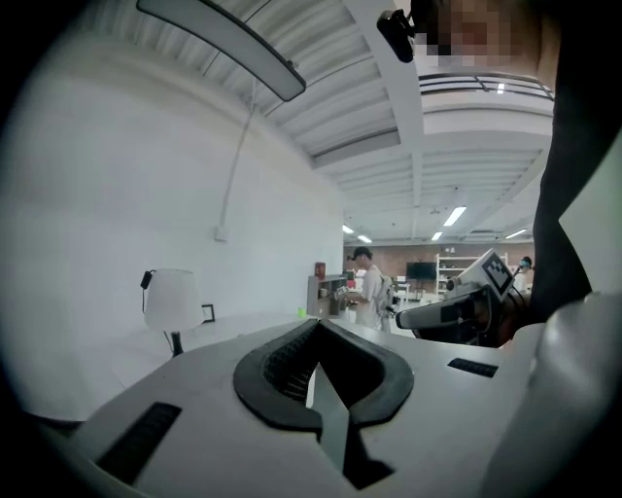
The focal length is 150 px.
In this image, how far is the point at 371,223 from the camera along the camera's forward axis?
407.0 cm

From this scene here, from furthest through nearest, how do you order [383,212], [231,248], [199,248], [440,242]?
1. [440,242]
2. [383,212]
3. [231,248]
4. [199,248]

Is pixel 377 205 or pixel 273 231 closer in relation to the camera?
pixel 273 231

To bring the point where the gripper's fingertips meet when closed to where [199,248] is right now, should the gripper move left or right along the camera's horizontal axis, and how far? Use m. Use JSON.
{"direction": "left", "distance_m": 0.738}

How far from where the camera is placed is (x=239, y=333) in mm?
714

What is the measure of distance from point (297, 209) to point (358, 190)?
1528mm

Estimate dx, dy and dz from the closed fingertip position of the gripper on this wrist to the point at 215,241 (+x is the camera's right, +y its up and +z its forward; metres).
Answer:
(-0.680, 0.096, 0.767)

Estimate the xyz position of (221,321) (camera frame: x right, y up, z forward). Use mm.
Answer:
(-619, -484, 813)

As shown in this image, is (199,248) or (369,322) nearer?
(199,248)

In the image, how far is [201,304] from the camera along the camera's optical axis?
76.8cm

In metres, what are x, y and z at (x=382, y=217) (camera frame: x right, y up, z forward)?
(1.738, 0.795, 3.578)

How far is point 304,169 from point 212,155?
1.095 meters

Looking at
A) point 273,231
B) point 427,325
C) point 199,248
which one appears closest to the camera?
point 427,325

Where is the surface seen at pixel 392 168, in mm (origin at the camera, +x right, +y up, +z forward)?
(1115, 1153, 1846)

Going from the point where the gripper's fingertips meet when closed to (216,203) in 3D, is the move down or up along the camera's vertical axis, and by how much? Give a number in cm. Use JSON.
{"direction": "up", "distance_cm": 35.7}

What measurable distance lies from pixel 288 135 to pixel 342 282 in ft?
6.874

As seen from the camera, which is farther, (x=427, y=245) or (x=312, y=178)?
(x=427, y=245)

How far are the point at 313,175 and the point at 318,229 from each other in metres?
0.720

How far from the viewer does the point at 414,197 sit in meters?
2.277

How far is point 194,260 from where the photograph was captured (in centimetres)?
76.1

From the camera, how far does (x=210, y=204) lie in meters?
0.844

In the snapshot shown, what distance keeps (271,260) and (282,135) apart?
4.457ft

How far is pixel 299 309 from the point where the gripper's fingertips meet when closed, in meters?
1.087

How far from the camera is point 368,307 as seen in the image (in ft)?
4.255

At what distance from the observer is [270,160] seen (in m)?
1.263

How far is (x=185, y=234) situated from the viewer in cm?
71.6

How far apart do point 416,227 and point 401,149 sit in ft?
10.923
